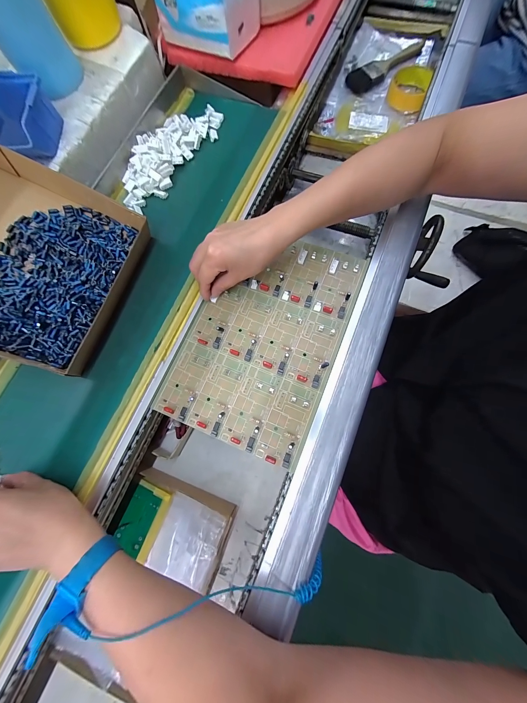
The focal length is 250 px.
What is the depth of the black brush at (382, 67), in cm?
55.6
